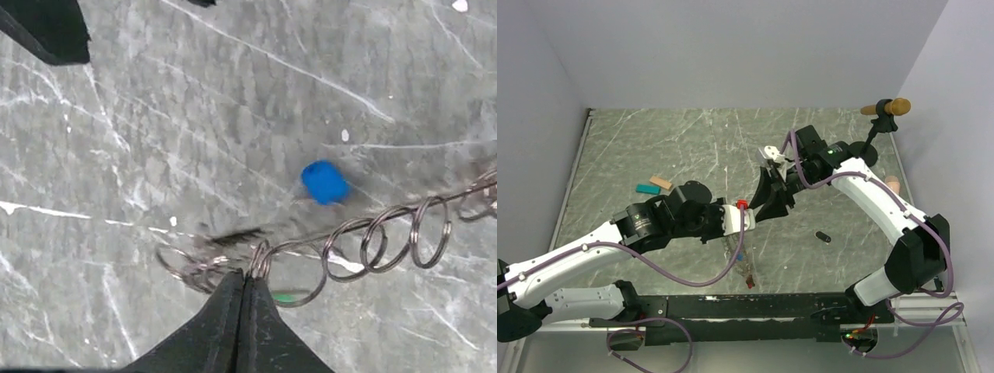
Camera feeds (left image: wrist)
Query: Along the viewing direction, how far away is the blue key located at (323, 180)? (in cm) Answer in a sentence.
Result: It's 34.2 centimetres away.
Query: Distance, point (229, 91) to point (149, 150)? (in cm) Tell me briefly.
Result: Close to 7.8 centimetres.
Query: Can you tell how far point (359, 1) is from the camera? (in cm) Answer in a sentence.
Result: It's 34.5 centimetres away.
